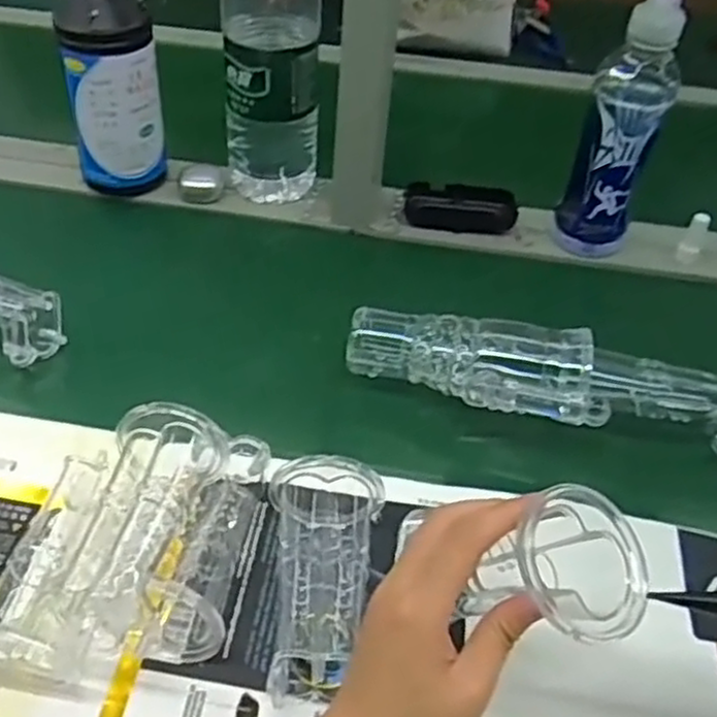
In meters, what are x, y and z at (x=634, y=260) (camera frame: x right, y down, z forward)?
(0.293, -0.104, 0.849)

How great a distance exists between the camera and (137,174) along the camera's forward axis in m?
0.778

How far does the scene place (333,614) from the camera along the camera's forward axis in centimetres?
44.6

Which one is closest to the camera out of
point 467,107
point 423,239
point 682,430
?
point 682,430

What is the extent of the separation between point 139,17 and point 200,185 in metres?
0.169

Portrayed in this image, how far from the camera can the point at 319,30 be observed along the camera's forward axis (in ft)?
2.382

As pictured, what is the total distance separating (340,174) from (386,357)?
8.99 inches

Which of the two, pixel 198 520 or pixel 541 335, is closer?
pixel 198 520

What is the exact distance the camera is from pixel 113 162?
0.758 m

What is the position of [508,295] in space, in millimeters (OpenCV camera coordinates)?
(148, -62, 784)

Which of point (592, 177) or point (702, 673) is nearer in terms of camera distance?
point (702, 673)

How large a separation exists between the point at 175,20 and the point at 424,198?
2.128 feet

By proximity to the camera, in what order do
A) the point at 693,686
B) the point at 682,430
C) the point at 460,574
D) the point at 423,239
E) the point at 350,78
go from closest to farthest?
the point at 460,574
the point at 693,686
the point at 682,430
the point at 350,78
the point at 423,239

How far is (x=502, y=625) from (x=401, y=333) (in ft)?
0.902

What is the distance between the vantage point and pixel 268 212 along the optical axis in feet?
2.648

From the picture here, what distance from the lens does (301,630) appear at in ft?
1.440

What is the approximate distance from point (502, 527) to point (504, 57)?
0.948 meters

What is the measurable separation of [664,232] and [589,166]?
0.127 metres

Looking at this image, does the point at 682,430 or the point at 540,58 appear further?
the point at 540,58

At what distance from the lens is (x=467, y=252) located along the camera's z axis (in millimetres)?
772

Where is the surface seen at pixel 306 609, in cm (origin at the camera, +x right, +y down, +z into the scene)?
(-3.0, 14.3, 44.6)

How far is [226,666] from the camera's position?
17.54 inches

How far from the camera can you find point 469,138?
110.6 centimetres
